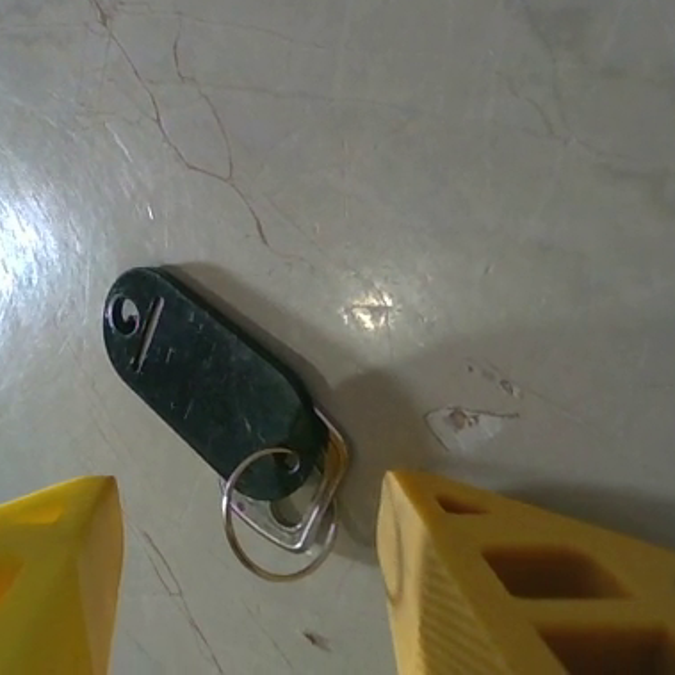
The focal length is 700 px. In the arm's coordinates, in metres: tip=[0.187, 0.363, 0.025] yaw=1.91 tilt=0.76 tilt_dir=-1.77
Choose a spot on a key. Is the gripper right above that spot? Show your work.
Key: pixel (203, 382)
Going straight down, the gripper lands at: (294, 487)
Error right in the image ≈ -0.018 m
Error up in the image ≈ 0.013 m
Image right, in the arm's axes = (cos(yaw), sin(yaw)) = (cos(1.91), sin(1.91)) = (-0.333, 0.943)
Image up, in the arm's axes = (-sin(yaw), cos(yaw)) = (-0.943, -0.333)
Move = error right × image right + error up × image up = -0.018 × (-0.333, 0.943) + 0.013 × (-0.943, -0.333) = (-0.006, -0.021) m
New position = tip + move = (0.187, 0.363) + (-0.006, -0.021) = (0.181, 0.342) m
Length of the move = √((-0.006)² + (-0.021)²) = 0.022 m
Lined up (within 0.02 m)? 0.022 ≥ 0.02, so no
